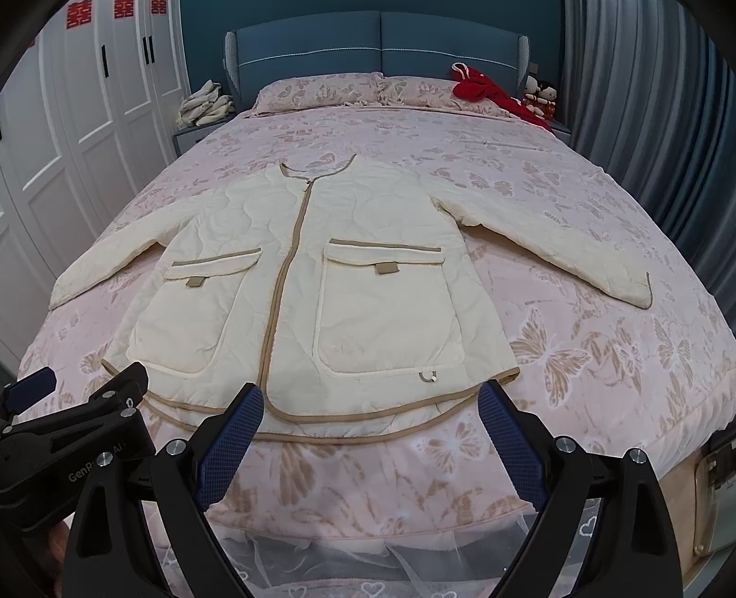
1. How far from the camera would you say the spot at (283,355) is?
about 0.286 metres
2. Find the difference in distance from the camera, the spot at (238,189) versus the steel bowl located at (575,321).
not in view
